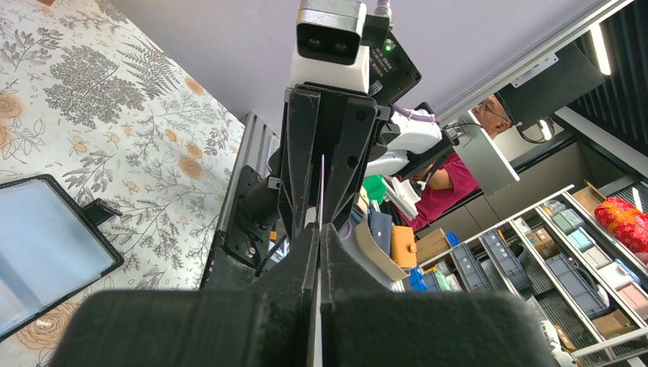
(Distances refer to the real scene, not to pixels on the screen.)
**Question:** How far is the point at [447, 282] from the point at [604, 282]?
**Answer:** 4.5 feet

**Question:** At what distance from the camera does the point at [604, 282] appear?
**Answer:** 9.7 feet

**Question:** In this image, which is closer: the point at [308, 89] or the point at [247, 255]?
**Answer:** The point at [308, 89]

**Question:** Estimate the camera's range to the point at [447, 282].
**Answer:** 11.8 feet

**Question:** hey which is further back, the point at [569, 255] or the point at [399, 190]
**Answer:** The point at [569, 255]

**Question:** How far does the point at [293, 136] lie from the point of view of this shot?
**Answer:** 0.7 feet

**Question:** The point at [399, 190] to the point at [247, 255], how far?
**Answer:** 3.7 feet

